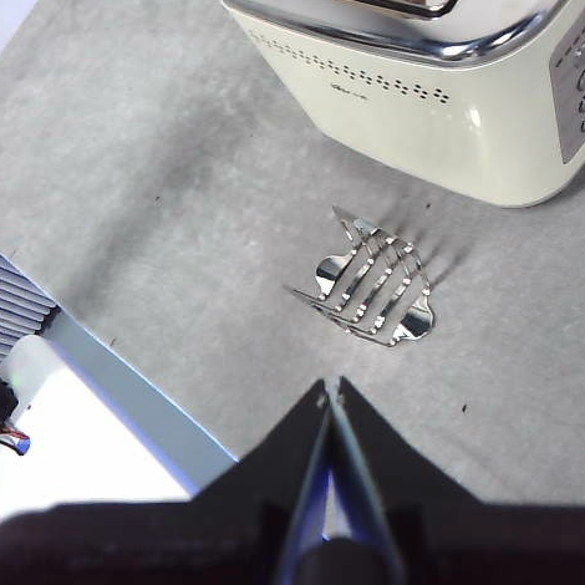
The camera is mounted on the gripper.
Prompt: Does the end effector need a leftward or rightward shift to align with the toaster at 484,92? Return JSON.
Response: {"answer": "right"}

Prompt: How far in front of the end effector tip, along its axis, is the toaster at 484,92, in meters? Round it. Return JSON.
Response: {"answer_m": 0.20}

